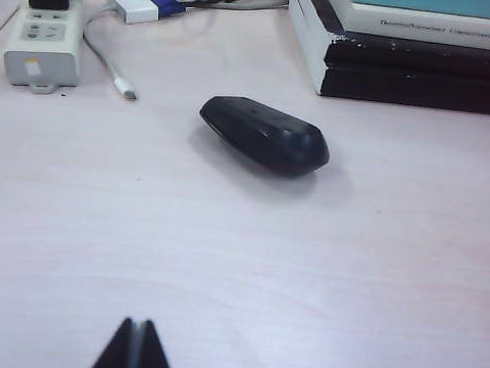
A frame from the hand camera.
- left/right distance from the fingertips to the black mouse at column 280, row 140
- Should be 7.1 cm right.
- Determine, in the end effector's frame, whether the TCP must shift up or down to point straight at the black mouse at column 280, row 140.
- Shift down.
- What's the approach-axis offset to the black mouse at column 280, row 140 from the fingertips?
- 20.0 cm ahead.
